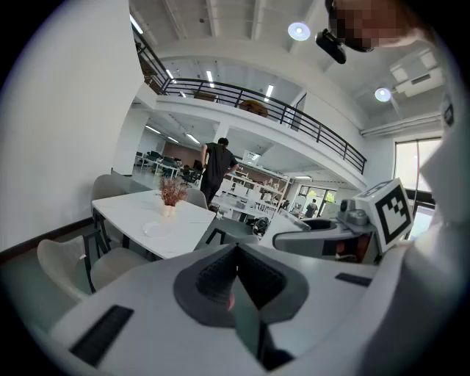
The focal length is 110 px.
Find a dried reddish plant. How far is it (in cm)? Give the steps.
Position in the image: (172, 191)
Edges: (160, 190), (186, 194)
Size in the image = √((186 - 160)² + (194 - 190)²) = 26 px
Real size ≈ 16.2 cm
Depth = focal length × real size / size in the image = 110 × 16.2 / 26 = 68.5 cm
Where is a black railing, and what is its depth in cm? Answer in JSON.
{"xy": [247, 100], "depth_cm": 275.8}
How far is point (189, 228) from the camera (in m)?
0.644
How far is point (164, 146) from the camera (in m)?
5.115
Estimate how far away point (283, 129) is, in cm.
254.3
